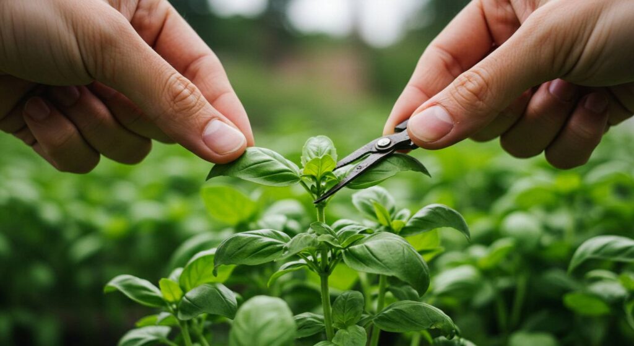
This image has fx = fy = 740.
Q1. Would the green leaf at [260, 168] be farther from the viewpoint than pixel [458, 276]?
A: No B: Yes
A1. A

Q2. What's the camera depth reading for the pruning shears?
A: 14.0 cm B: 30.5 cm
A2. B

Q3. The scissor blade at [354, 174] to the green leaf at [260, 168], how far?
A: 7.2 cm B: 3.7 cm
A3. B

